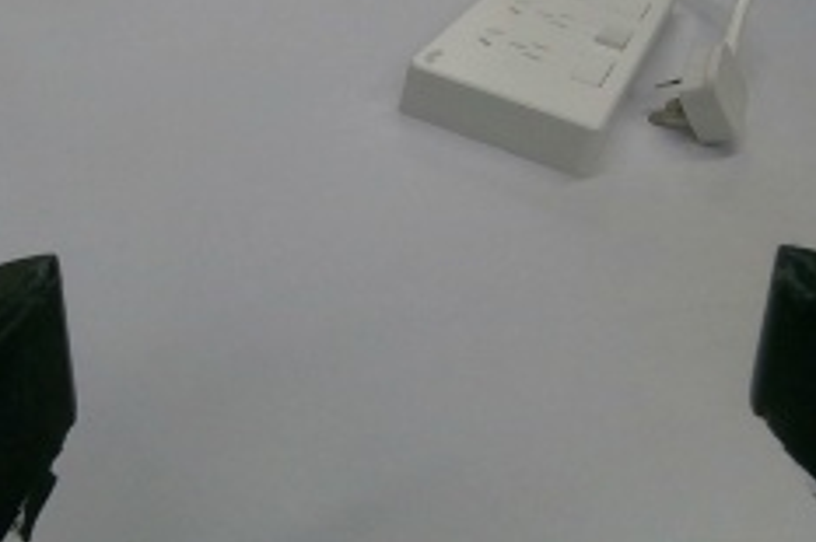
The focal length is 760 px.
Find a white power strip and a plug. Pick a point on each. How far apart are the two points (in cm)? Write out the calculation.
White power strip: pixel (520, 75), depth: about 33.2 cm
Plug: pixel (702, 110), depth: about 33.6 cm
Offset in the image plane: about 8.3 cm
Depth offset = 33.6 - 33.2 = 0.4 cm
Distance = sqrt(offset in the image plane^2 + depth offset^2) = sqrt(8.3^2 + 0.4^2) = 8.3 cm
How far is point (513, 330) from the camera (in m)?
0.247
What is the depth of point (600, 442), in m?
0.217
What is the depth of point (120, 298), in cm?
24.1
